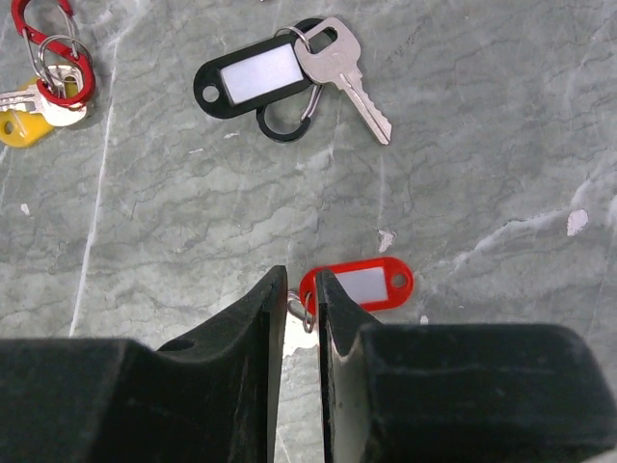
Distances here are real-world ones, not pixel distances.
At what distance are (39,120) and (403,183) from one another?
161 millimetres

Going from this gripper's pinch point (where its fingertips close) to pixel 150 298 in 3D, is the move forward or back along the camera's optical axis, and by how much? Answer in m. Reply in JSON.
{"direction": "forward", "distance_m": 0.024}

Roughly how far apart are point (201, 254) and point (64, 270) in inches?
2.66

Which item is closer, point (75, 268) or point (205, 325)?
point (205, 325)

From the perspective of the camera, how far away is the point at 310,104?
14.7cm

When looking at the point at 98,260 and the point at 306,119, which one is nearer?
the point at 306,119

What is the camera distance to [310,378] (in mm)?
172

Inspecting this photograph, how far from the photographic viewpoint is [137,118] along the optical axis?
16.3 cm

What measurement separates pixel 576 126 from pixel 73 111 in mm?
209

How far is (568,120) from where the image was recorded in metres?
0.15

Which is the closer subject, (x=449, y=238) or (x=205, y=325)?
(x=205, y=325)

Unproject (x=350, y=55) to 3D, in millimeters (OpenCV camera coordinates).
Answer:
(14, -68, 149)

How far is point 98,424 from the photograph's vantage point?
0.03m

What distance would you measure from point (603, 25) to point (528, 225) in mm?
81

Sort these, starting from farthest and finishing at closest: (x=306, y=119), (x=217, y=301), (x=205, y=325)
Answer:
(x=217, y=301) → (x=306, y=119) → (x=205, y=325)

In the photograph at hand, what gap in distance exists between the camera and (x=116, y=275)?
17.3 cm

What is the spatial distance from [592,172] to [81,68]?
8.40 inches

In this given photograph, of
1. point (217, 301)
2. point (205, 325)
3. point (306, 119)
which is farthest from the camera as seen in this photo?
point (217, 301)

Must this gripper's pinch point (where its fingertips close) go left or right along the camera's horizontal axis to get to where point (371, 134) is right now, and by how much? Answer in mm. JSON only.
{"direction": "right", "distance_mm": 26}

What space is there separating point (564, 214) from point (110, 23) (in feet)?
0.68

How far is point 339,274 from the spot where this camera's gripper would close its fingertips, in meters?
0.02

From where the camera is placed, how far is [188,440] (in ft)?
0.16

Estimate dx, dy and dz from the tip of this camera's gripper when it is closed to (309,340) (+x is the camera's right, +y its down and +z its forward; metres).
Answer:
(0.001, 0.033, 0.019)

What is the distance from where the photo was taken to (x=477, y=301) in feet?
0.53

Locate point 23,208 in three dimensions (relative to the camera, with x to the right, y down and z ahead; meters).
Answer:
(-0.135, -0.009, 0.173)

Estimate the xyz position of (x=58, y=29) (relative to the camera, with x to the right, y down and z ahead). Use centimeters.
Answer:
(-11.0, -8.5, 16.0)

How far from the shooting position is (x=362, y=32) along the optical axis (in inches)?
5.97
